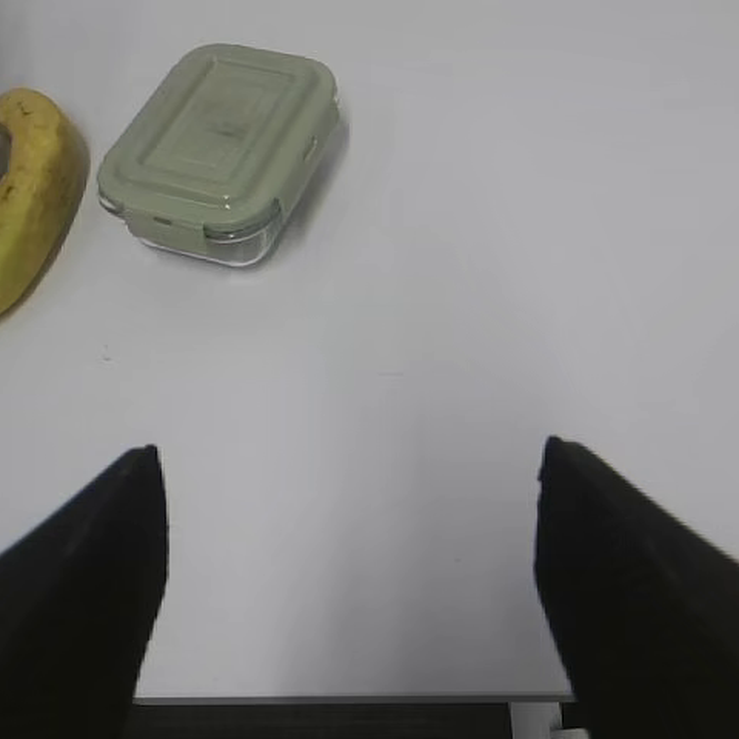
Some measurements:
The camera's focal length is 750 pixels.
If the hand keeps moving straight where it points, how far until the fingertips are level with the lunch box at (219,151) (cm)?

31.1 centimetres

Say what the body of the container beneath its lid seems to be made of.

It seems to be made of clear glass or a similar transparent material.

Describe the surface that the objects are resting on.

The objects are on a smooth, plain white tabletop.

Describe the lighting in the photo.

Soft, fairly dim, with faint shadows

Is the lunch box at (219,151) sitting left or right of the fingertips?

Left

